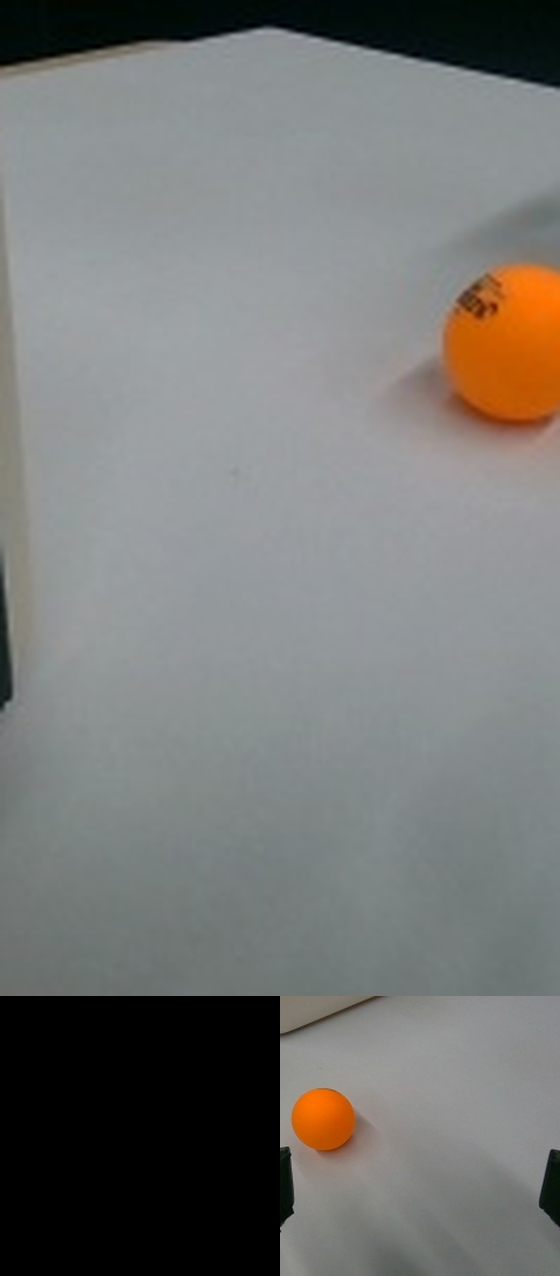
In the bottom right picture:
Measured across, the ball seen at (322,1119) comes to 1.5 inches.
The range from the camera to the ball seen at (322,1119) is 5.9 inches.
